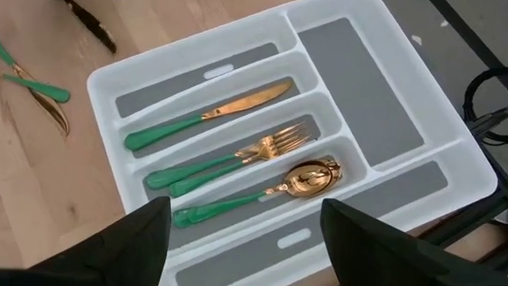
lateral delta fingertips to the spoon @ x=264, y=193 right by 0.043 meters
Is the knife @ x=208, y=117 within a radius of 0.7 meters around the gripper fingertips? (yes/no) yes
what's the forward distance to the spoon @ x=264, y=193 from the fingertips along the approach axis 0.227 meters
